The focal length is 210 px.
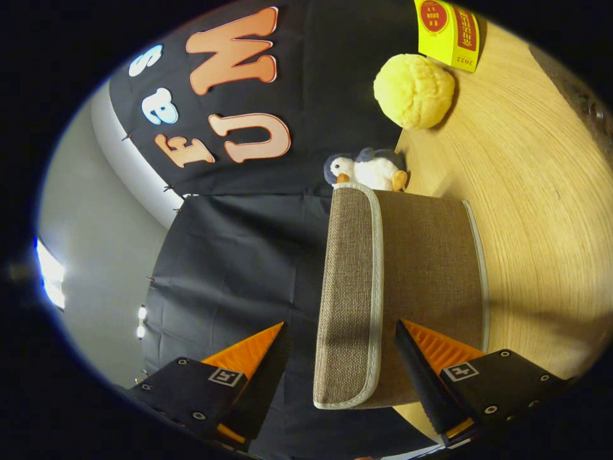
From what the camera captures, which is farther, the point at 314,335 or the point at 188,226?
the point at 188,226

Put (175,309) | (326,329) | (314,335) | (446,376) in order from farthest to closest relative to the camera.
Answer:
(175,309) → (314,335) → (326,329) → (446,376)

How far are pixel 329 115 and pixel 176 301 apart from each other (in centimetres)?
127.4

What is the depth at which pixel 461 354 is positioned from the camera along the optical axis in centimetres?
6.7

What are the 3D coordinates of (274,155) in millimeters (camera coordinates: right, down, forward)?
(-149, -373, 864)

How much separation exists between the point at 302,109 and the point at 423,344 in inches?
29.32

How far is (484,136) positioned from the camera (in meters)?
0.159

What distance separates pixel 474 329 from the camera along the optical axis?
130 millimetres

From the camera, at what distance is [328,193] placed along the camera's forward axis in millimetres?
1042

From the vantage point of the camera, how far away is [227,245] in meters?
1.112

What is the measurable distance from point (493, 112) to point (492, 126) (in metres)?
0.024

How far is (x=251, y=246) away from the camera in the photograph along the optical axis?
1.081m

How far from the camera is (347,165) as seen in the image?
0.483m

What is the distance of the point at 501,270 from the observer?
0.436 feet

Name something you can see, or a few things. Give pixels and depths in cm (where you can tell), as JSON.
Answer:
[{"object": "wooden table", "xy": [541, 191]}, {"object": "black cloth wall", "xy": [234, 268], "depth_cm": 103.0}, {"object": "box", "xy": [404, 281], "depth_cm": 16.7}]

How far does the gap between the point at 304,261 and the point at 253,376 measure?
0.923 m

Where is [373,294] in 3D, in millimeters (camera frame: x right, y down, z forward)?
(48, 55, 141)

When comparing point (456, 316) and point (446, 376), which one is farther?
point (456, 316)
